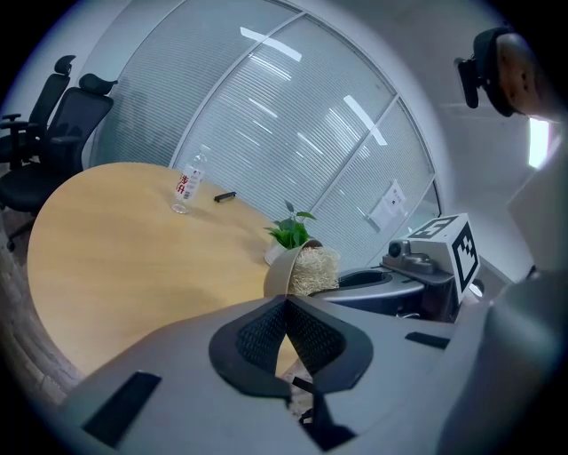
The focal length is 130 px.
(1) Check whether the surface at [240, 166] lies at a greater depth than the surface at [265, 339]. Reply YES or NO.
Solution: YES
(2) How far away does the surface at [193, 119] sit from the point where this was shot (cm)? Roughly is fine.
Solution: Around 64 cm
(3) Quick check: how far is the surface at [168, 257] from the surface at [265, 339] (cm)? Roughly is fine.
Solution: Around 30 cm
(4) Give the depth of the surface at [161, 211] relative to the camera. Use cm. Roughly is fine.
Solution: Around 32 cm
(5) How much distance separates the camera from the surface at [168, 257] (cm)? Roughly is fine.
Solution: Around 24 cm
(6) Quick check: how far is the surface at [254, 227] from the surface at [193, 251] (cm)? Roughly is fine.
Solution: Around 37 cm
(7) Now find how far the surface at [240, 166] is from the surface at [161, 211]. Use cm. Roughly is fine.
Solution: Around 64 cm
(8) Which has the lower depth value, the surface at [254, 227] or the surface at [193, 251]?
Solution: The surface at [193, 251]
